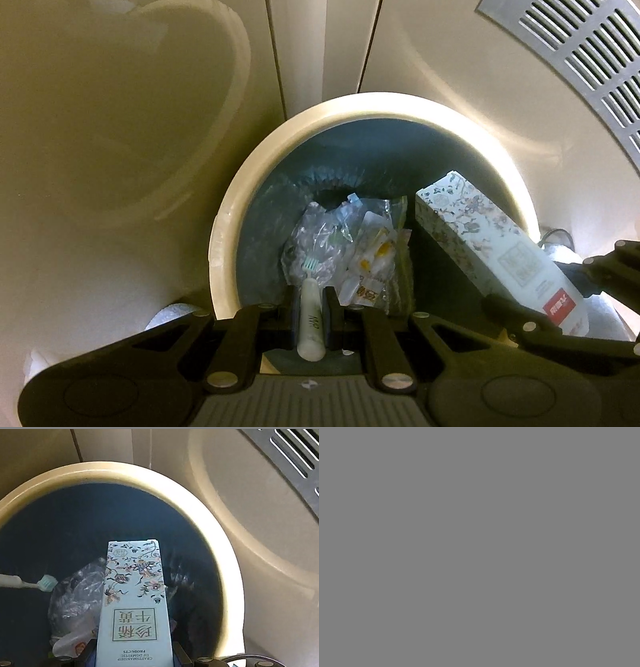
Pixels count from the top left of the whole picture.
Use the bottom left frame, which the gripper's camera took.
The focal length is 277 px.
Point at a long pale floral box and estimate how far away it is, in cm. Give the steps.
Location: (133, 616)
Opposite edges: (98, 630), (169, 630)
Size in pixels = 169 - 98 = 71 px
True size ≈ 3.5 cm
Distance = focal length · true size / size in pixels = 277 · 3.5 / 71 = 13.7 cm
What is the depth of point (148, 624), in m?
0.138
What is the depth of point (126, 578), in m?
0.165
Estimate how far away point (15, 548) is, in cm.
29.3
